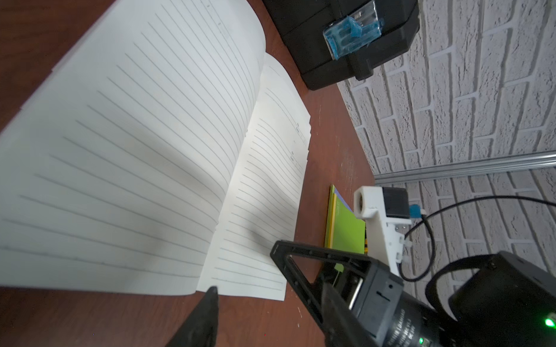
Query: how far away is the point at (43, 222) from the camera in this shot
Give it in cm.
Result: 10.0 cm
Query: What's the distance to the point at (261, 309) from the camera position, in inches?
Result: 8.7 in
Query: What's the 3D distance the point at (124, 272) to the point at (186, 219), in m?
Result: 0.050 m
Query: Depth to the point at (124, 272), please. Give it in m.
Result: 0.125 m
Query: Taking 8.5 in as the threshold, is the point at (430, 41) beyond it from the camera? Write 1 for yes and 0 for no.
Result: 1
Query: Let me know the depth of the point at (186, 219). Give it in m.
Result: 0.160 m
